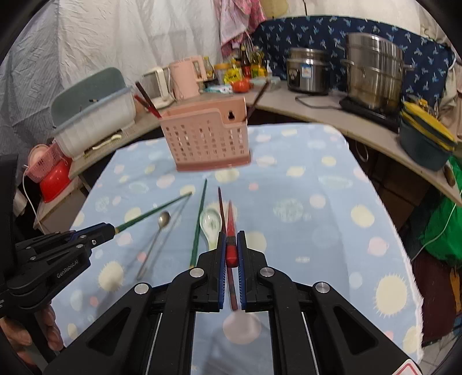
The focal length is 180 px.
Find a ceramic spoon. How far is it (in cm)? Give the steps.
Location: (210, 219)
Edge pixels: (201, 228), (221, 228)
Span in pixels = 221 - 201 = 20 px
Physical span ≈ 3.3 cm
Distance from the camera = focal length * physical span / span in pixels = 180 * 3.3 / 20 = 29.7 cm
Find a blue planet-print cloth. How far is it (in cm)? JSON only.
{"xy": [307, 207], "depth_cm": 29.1}
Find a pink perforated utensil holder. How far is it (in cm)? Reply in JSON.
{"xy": [206, 134], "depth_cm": 35.6}
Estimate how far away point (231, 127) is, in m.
0.344
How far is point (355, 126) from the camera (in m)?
0.476
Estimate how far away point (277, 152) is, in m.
0.422
